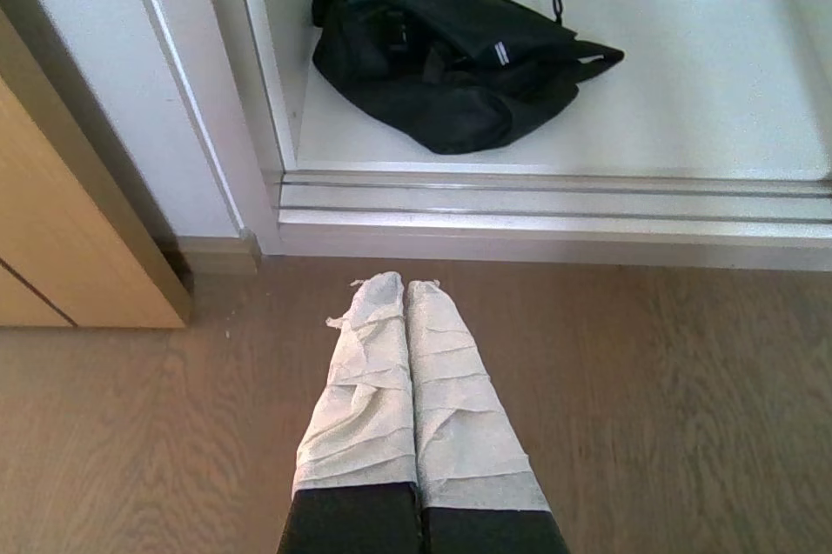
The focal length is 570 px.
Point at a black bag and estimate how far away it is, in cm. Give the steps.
Pixel: (460, 68)
Opposite edges: (325, 76), (593, 76)
Span in pixels = 593 − 325 = 268 px
Real span ≈ 39.0 cm
Depth = focal length × real span / span in pixels = 570 × 39.0 / 268 = 82.9 cm
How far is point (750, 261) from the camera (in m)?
0.769
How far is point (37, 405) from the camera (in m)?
0.767
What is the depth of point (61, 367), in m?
0.787
